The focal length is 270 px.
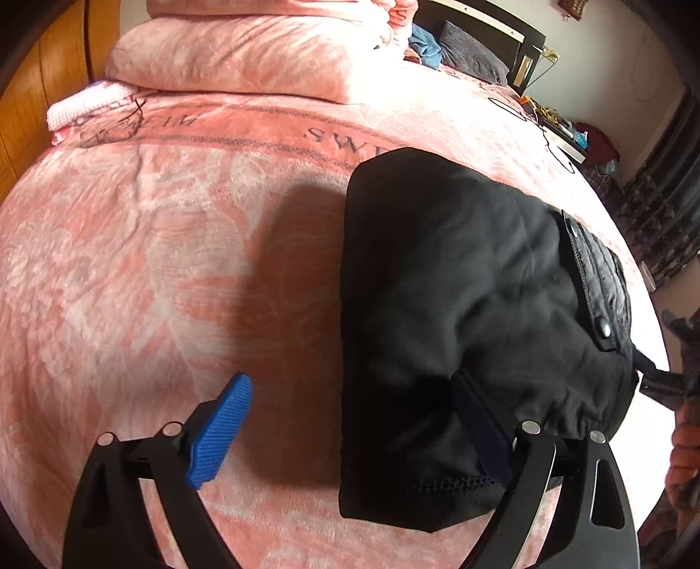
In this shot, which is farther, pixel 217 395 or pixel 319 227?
pixel 319 227

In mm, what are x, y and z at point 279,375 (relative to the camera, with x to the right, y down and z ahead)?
(-42, 47, 154)

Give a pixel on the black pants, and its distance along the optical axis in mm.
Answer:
(460, 285), 126 mm

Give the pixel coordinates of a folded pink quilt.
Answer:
(245, 57)

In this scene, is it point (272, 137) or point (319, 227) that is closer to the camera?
point (319, 227)

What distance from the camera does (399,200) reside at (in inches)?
6.13

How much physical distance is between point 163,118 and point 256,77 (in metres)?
0.165

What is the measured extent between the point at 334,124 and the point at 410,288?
12.05 inches

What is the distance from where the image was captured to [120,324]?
5.55 inches

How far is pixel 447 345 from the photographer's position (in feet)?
0.374

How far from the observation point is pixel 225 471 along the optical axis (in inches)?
4.70

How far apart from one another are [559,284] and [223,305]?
0.742 feet

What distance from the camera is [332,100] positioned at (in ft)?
1.165

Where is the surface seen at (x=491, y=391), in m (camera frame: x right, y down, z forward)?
(0.065, 0.043, 0.106)

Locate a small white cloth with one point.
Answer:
(88, 109)

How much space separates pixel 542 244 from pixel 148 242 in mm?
304

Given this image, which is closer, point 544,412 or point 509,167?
point 544,412

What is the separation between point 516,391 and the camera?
0.342ft

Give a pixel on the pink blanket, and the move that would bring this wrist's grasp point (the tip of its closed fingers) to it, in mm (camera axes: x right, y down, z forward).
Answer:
[153, 262], offset (-154, -62, 39)

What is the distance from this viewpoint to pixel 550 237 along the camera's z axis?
15.3 cm

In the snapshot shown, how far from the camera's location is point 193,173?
222 mm
